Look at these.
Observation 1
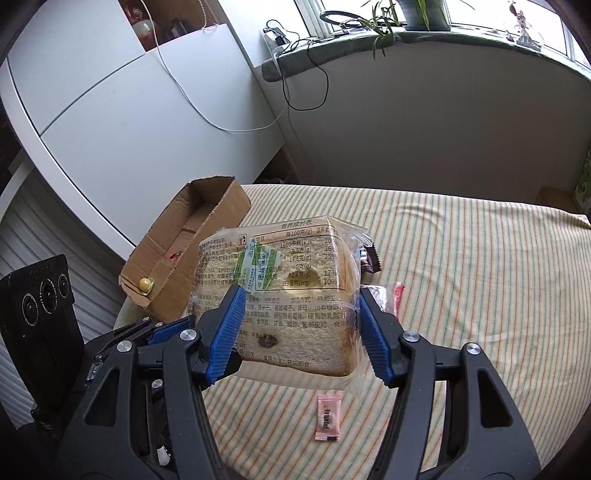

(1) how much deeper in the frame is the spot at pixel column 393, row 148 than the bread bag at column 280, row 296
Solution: I'd say 50.4 centimeters.
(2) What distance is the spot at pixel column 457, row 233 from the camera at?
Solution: The camera is 22.1 centimeters from the spot at pixel column 457, row 233.
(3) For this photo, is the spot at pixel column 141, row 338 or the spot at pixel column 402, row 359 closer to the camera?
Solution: It looks like the spot at pixel column 402, row 359 is nearer.
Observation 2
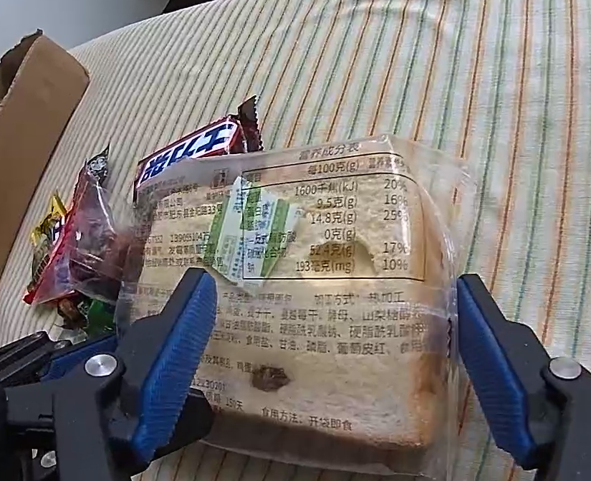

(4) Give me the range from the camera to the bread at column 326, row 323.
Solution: It's about 11.1 centimeters away.
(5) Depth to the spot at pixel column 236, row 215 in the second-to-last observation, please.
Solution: About 36.8 centimeters.
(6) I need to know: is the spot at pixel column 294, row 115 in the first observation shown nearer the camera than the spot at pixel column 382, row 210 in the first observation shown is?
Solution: No.
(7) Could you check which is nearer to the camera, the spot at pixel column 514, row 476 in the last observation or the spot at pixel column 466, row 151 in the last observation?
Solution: The spot at pixel column 514, row 476 in the last observation is closer to the camera.
